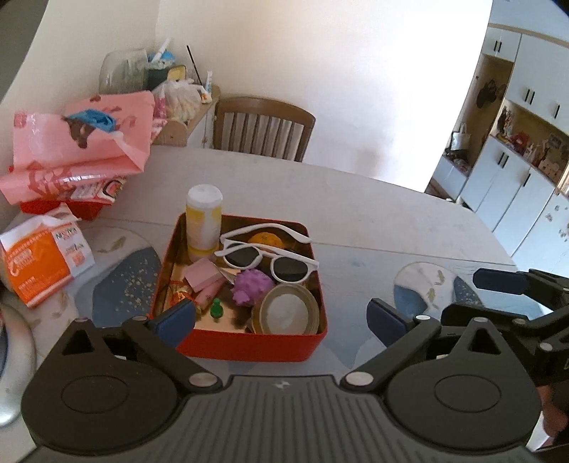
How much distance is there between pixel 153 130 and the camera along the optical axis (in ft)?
1.43

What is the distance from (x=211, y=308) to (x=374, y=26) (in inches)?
51.36

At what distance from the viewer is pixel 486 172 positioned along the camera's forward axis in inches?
79.27

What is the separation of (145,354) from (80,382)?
2.5cm

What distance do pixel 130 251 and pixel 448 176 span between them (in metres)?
3.19

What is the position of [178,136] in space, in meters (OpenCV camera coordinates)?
(-0.271, -0.263, 0.625)

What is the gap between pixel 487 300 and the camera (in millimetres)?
434

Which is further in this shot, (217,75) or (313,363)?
(217,75)

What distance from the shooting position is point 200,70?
94.0cm

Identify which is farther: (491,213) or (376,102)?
(491,213)

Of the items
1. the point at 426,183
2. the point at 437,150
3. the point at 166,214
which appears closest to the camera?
the point at 166,214

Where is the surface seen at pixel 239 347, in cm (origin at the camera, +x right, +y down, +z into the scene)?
(-4.3, 11.1, 25.2)

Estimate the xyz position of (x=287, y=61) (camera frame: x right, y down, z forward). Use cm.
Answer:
(2.4, -78.7, 100.8)

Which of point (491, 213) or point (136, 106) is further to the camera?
point (491, 213)

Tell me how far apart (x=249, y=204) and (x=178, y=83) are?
0.48m

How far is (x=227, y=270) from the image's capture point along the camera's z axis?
37.2 cm

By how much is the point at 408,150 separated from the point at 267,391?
1555mm

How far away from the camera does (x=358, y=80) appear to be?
1072mm

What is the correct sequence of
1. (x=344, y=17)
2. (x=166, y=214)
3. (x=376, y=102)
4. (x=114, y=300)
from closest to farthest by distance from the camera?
(x=114, y=300)
(x=166, y=214)
(x=344, y=17)
(x=376, y=102)

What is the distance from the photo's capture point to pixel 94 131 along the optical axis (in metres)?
0.27

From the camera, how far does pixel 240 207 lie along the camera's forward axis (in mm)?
487

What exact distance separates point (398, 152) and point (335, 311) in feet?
4.18

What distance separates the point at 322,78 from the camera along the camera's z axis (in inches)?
41.95
